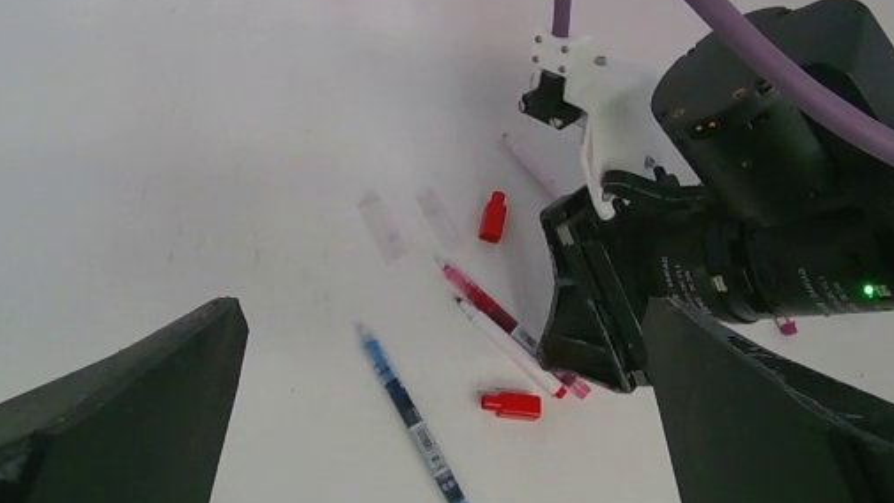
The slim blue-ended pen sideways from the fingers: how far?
left by 0.6 centimeters
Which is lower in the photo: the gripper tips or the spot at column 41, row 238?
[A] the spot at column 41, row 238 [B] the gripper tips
[B]
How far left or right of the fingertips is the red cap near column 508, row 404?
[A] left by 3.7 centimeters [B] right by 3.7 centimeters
[B]
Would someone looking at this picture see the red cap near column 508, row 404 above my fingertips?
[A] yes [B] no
[B]
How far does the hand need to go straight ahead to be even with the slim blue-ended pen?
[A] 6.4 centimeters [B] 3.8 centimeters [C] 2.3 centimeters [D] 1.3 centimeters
[A]
